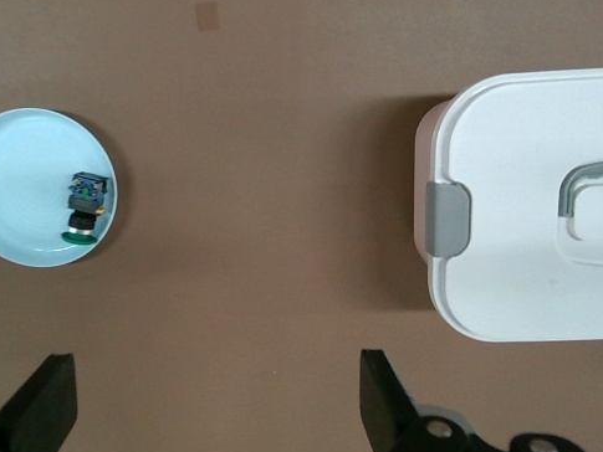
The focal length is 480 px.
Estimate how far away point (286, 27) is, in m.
0.526
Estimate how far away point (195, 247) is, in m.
0.572
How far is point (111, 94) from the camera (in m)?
0.542
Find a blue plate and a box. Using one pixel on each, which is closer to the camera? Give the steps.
Blue plate: pixel (11, 185), depth ≈ 55.9 cm
Box: pixel (546, 211), depth ≈ 40.4 cm
Compare the depths: 40.4 < 55.9
Closer to the camera: box
